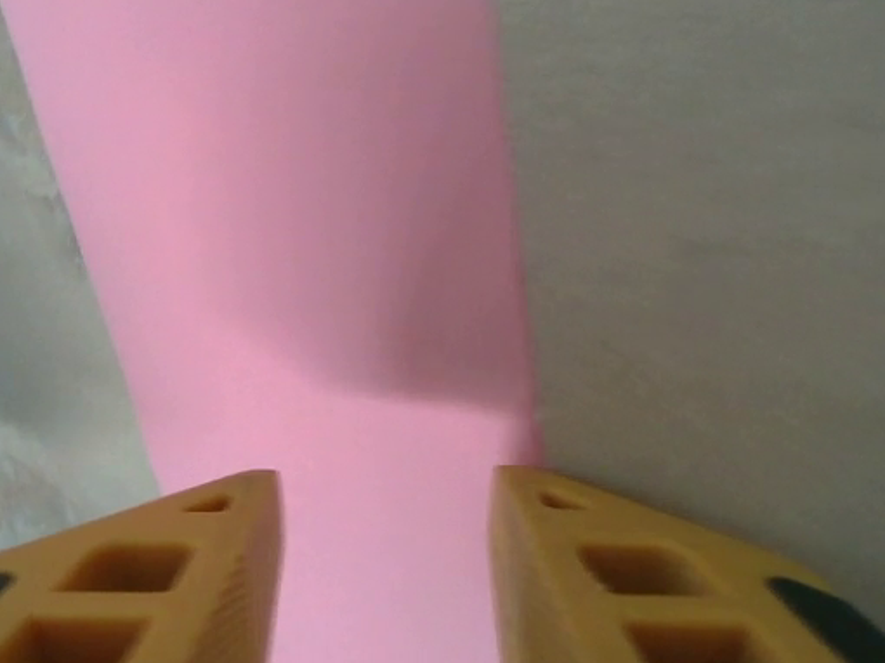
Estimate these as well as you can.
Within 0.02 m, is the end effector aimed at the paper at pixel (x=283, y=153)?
No
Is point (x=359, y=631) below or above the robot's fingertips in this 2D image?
Below
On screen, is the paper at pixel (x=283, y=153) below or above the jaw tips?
Above
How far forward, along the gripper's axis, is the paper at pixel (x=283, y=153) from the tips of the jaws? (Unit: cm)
2.7
